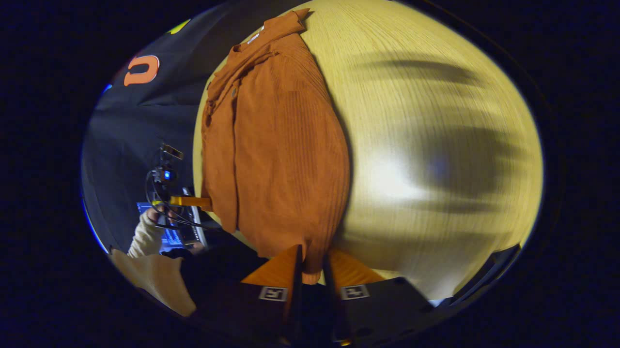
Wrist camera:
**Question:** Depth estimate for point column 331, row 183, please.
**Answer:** 121 mm, roughly.

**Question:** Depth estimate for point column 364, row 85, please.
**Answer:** 104 mm, roughly.

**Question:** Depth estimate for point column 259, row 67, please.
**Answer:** 191 mm, roughly.

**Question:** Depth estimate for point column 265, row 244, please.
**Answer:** 186 mm, roughly.

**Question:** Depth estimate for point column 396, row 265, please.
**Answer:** 95 mm, roughly.

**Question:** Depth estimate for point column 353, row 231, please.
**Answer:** 121 mm, roughly.

